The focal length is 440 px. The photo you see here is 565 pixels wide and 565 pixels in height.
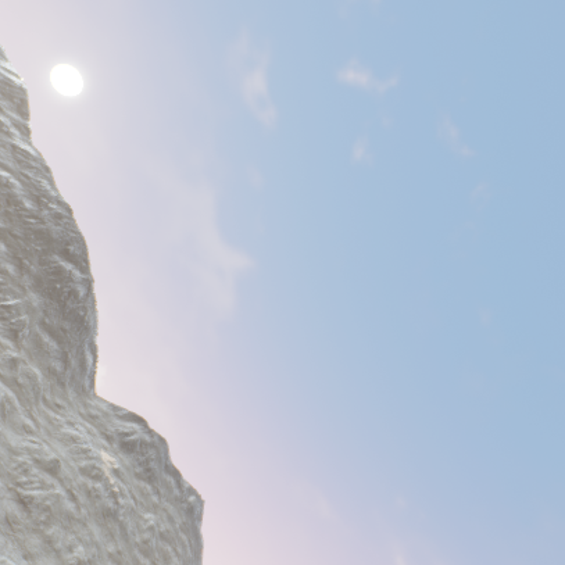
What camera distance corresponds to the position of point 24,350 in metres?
71.6

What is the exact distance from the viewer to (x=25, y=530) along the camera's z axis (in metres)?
43.3

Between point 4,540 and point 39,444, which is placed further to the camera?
point 39,444

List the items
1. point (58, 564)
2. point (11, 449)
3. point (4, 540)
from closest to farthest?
1. point (4, 540)
2. point (58, 564)
3. point (11, 449)

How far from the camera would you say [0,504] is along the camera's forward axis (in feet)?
137

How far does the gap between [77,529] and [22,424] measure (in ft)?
50.3

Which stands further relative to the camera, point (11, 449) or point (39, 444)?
point (39, 444)

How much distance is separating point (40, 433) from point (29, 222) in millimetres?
39770

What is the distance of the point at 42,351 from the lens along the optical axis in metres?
77.1

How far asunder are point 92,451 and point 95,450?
82.9 inches

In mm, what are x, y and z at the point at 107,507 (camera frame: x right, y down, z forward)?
(-26923, 35240, 67998)

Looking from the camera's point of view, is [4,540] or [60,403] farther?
[60,403]

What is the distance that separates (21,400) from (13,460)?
47.7 feet

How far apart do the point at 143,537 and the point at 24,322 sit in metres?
42.2

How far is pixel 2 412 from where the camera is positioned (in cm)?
5376

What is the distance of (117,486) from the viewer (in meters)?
75.4

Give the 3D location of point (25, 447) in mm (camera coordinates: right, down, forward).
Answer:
(-30744, 20358, 54593)

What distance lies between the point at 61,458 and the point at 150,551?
93.0ft

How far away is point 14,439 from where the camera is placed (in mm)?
53790

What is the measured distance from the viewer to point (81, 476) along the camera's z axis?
65.3 m

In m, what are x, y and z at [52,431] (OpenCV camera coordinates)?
(-34.18, 22.74, 67.56)

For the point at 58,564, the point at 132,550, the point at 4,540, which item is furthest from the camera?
the point at 132,550

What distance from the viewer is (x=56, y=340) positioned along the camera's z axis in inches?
3247
